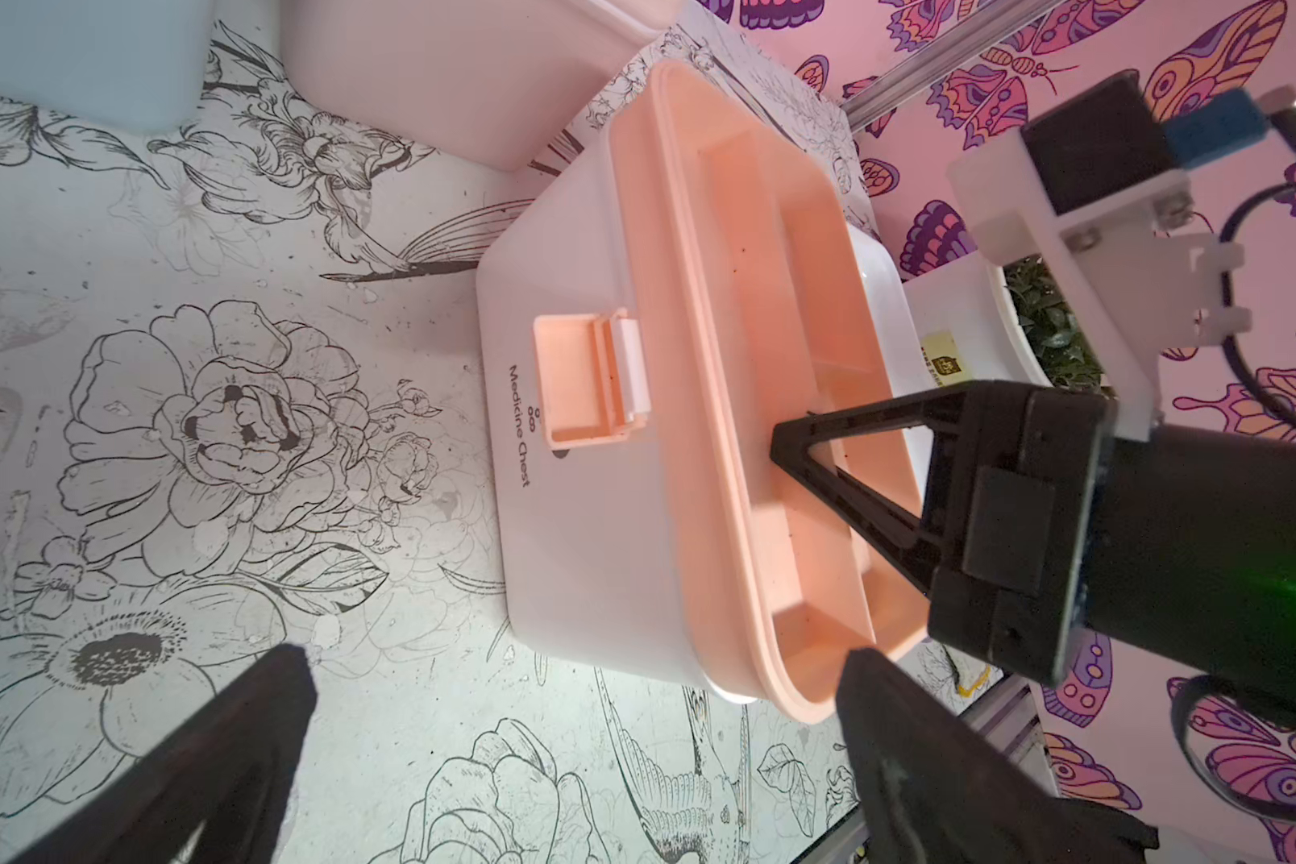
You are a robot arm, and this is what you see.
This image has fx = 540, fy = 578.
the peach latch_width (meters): 0.037
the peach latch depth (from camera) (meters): 0.184
